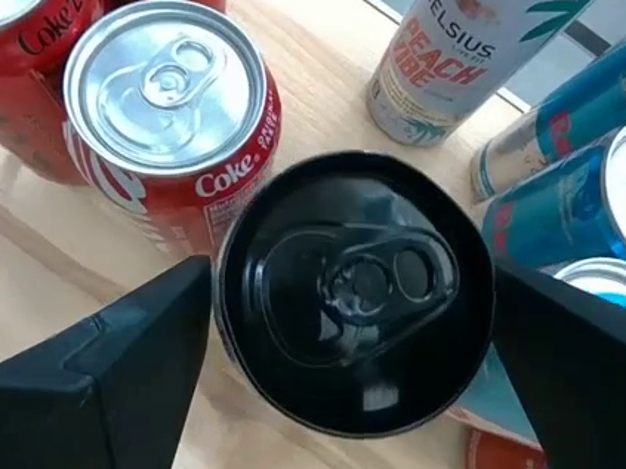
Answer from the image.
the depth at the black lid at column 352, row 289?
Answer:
about 9.4 centimeters
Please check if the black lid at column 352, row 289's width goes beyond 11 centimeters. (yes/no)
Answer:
no
